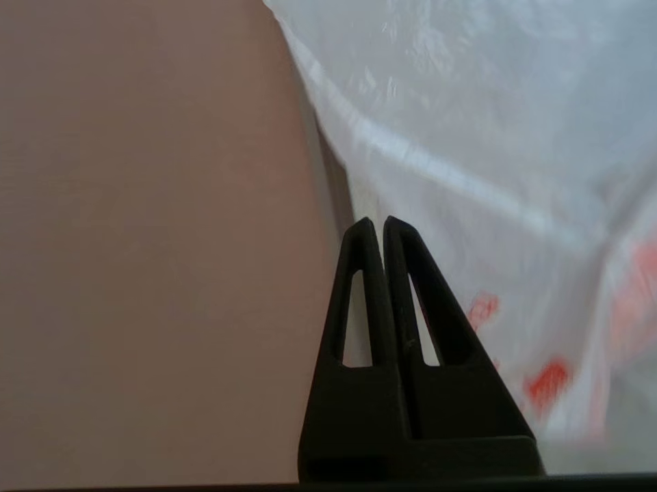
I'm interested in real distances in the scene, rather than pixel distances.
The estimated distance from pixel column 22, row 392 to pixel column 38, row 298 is 4.8 centimeters.
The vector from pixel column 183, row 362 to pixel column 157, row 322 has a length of 2.9 centimeters.
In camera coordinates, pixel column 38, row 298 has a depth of 22.5 centimeters.
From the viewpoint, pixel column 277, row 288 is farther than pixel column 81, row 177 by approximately 5.5 centimeters.
